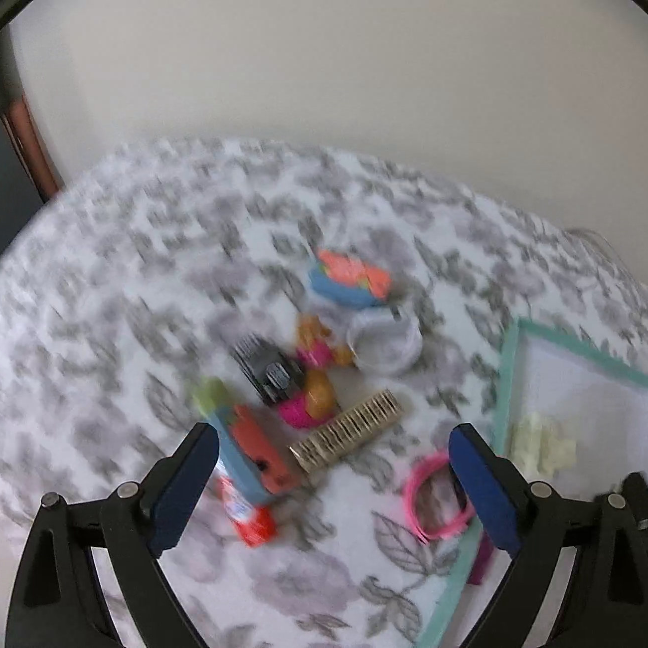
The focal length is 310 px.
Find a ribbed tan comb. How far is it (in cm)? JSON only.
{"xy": [348, 436], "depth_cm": 19.9}
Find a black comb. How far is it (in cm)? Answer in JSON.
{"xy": [268, 372], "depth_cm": 19.1}
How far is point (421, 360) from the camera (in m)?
0.242
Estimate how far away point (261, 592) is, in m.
0.155
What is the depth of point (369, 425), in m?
0.203
